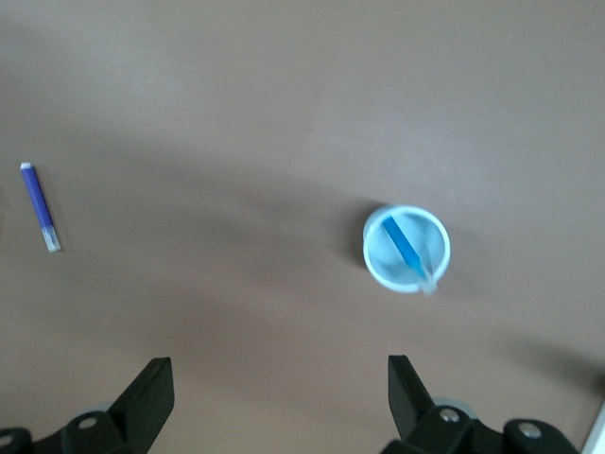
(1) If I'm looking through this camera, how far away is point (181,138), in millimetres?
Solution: 502mm
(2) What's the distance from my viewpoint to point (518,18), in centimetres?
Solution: 42.5cm
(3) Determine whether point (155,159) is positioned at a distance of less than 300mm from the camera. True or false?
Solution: false
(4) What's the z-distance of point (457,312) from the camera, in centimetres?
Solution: 48.7cm
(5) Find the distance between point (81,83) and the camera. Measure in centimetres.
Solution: 51.0cm
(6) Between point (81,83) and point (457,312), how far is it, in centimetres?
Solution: 60.6cm
